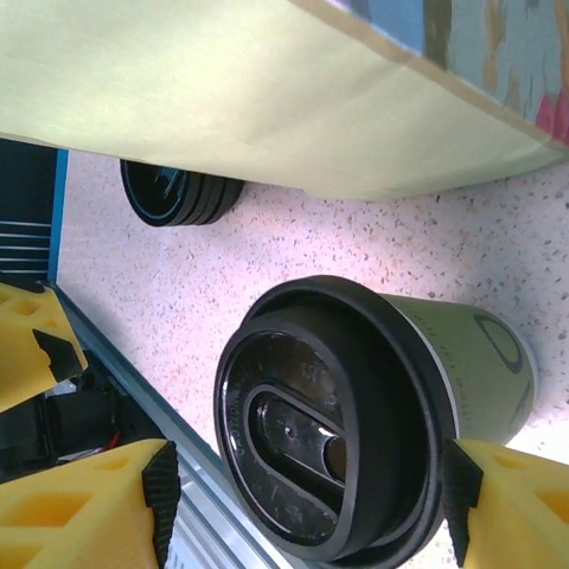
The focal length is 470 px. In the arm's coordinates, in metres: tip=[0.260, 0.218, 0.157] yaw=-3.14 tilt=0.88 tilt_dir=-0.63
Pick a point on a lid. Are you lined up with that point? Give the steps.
Lid: pixel (330, 415)
Where the gripper would land if it went straight down: (379, 435)
Error right in the image ≈ -0.015 m
Error up in the image ≈ 0.002 m
Image right, in the arm's axes = (cos(yaw), sin(yaw)) = (cos(-3.14), sin(-3.14)) = (-1.000, -0.002)
Image up, in the arm's axes = (-sin(yaw), cos(yaw)) = (0.002, -1.000)
Move = error right × image right + error up × image up = -0.015 × (-1.000, -0.002) + 0.002 × (0.002, -1.000) = (0.015, -0.002) m
Target = tip + move = (0.260, 0.218) + (0.015, -0.002) = (0.275, 0.216) m
Length of the move = √(0.015² + (-0.002)²) = 0.015 m
Lined up (within 0.02 m)? 0.015 < 0.02, so yes
